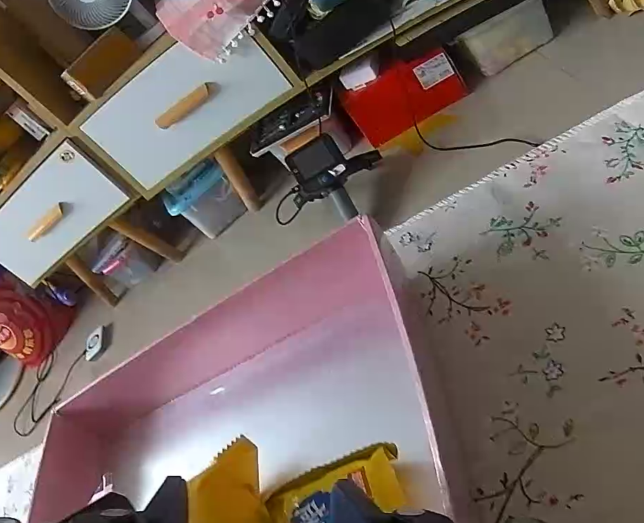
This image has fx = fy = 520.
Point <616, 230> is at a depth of 225mm.
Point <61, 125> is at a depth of 913mm.
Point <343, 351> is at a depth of 266mm.
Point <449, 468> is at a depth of 156mm.
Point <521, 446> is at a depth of 185mm.
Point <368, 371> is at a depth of 249mm.
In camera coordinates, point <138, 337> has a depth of 1092mm.
